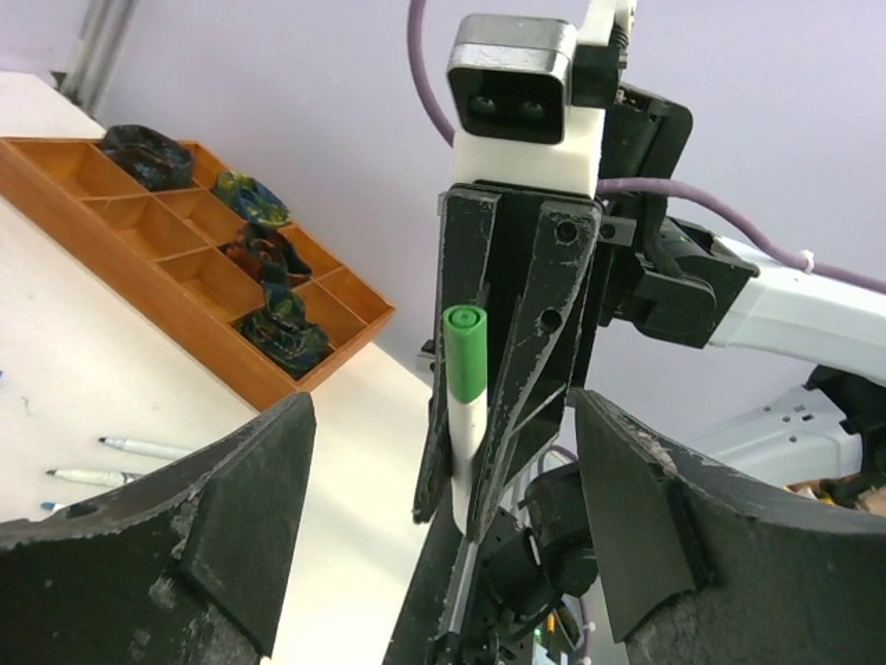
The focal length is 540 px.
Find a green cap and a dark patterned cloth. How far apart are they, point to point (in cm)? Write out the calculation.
Green cap: pixel (463, 319), depth ≈ 15.2 cm
Dark patterned cloth: pixel (148, 155), depth ≈ 54.1 cm
Difference in the image plane ≈ 35.5 cm
Depth difference = 54.1 − 15.2 = 38.9 cm
Distance = √(difference in the image plane² + depth difference²) = √(35.5² + 38.9²) = 52.7 cm
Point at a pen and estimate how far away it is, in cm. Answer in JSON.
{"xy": [103, 478], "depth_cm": 35.5}
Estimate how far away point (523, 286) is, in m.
0.216
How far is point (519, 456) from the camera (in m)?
0.223
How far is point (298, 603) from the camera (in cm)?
38.3
